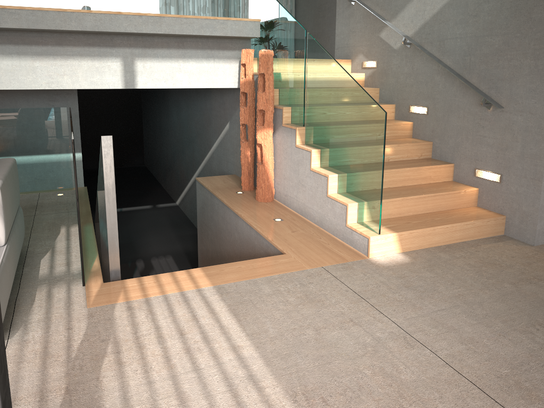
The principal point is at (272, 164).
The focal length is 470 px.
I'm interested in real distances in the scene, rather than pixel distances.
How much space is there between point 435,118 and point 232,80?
7.65 feet

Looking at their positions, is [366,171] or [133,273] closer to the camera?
[366,171]

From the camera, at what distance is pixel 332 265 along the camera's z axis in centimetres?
345

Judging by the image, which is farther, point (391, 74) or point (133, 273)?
point (133, 273)

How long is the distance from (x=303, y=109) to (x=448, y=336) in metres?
2.63

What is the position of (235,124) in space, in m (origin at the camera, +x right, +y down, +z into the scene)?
(-0.50, -0.55, 6.32)

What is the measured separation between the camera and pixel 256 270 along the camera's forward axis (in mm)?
3367

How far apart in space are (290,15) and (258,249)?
236cm

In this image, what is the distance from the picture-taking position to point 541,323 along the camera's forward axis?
2676 millimetres

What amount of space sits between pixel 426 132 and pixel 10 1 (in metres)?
4.32

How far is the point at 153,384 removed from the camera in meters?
2.13

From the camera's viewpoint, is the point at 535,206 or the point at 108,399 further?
the point at 535,206

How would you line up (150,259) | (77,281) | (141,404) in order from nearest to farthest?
(141,404) < (77,281) < (150,259)

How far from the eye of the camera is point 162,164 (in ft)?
38.5

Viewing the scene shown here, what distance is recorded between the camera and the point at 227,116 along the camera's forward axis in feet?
21.7

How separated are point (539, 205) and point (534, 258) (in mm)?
465

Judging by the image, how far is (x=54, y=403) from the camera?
2.01m

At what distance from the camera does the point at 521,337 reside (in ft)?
8.33

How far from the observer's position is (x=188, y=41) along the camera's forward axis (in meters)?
5.28

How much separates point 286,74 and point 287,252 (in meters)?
2.04

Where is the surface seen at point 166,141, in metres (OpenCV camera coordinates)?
(-2.47, -0.54, 10.99)

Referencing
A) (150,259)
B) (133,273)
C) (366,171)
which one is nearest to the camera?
(366,171)

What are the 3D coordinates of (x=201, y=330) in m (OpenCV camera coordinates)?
(-0.39, 0.91, 2.58)
